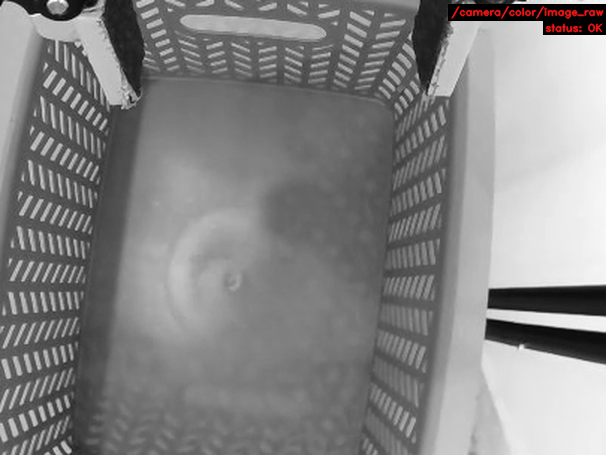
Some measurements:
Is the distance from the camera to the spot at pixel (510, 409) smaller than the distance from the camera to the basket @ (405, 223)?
no
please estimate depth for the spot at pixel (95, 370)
approx. 34.9 cm
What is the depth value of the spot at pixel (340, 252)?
approx. 36.8 cm
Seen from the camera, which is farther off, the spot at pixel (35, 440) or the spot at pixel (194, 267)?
the spot at pixel (194, 267)
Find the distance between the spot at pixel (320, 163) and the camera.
approx. 37.4 cm
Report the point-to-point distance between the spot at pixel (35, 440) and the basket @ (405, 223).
approx. 26.3 cm
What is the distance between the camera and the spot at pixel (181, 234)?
approx. 36.4 cm
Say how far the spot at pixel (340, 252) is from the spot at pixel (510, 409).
approx. 91.7 cm
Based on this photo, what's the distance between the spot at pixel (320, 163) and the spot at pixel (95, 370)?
approx. 21.3 cm
